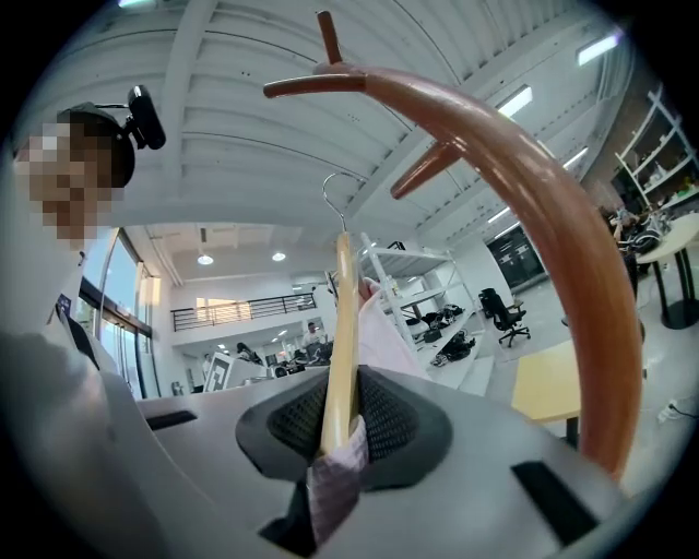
Pixel [324, 149] lies at roughly 1.3 meters from the camera.
The scene depth at pixel [471, 189] is 2.3 meters.
Of pixel [288, 185] and pixel [468, 183], the one nearer the lens is pixel [288, 185].
